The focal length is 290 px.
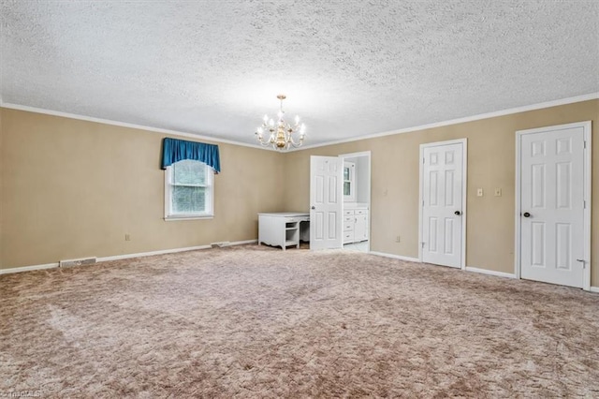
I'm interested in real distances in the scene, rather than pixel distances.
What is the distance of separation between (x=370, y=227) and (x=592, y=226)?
330 cm

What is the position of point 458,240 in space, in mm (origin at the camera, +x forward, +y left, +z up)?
(4898, -2641, -678)

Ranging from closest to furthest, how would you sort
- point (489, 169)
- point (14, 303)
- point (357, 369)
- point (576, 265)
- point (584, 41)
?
point (357, 369) < point (584, 41) < point (14, 303) < point (576, 265) < point (489, 169)

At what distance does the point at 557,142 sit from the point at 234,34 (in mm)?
4370

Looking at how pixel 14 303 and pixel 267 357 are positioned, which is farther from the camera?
pixel 14 303

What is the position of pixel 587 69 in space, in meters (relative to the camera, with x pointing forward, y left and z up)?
(3.03, -2.96, 1.33)

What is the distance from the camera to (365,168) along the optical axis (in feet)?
28.9

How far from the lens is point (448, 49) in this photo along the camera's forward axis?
2.63 meters

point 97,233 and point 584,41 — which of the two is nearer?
point 584,41

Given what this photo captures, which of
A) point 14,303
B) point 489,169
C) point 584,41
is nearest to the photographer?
point 584,41

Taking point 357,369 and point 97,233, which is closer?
point 357,369

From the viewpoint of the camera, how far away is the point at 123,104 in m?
4.30

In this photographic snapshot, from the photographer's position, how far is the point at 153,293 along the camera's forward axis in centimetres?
349

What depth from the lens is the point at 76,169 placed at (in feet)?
16.1

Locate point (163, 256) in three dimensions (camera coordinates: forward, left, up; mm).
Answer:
(5637, 2609, -1085)

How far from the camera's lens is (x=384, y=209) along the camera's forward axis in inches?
234

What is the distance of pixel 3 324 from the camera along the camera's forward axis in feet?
8.54

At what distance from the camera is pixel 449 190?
5012 mm

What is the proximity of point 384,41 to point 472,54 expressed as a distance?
0.91 m

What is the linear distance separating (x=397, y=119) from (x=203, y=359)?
447 centimetres

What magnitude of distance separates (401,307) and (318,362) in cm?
141

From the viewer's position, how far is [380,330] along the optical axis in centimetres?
256

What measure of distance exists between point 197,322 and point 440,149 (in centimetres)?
464
